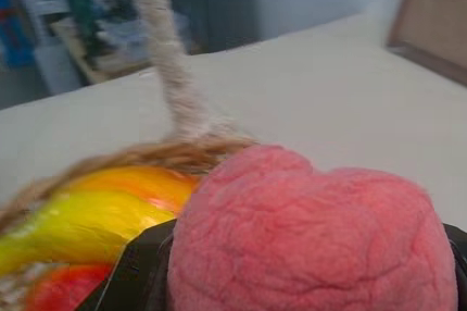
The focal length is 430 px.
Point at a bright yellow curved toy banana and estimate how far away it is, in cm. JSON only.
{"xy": [86, 226], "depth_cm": 17.4}
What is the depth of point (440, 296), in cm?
6.4
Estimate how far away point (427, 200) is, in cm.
7.5
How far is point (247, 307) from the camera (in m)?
0.061
